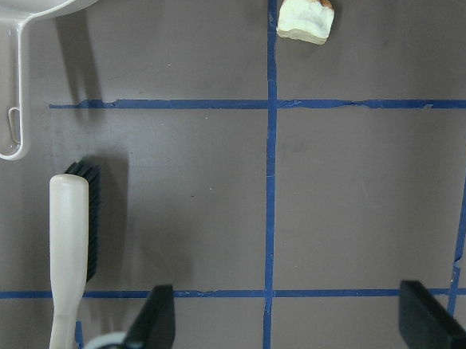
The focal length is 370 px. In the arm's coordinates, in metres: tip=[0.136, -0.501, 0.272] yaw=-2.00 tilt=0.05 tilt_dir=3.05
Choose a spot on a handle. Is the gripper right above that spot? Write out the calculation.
Handle: pixel (13, 111)
Going straight down, the gripper lands at: (263, 170)
Offset right in the picture: about -0.234 m
Offset up in the picture: about 0.077 m
Picture right, in the arm's axes = (cos(yaw), sin(yaw)) = (cos(-2.00), sin(-2.00)) = (-0.416, -0.909)
Picture up, in the arm's axes = (-sin(yaw), cos(yaw)) = (0.909, -0.416)
Move = offset right * picture right + offset up * picture up = -0.234 * (-0.416, -0.909) + 0.077 * (0.909, -0.416) = (0.167, 0.181) m
Goal = tip + move = (0.136, -0.501) + (0.167, 0.181) = (0.303, -0.320) m
Distance to move = sqrt(0.167^2 + 0.181^2) = 0.246 m
Lined up (within 0.02 m)? 0.246 >= 0.02, so no
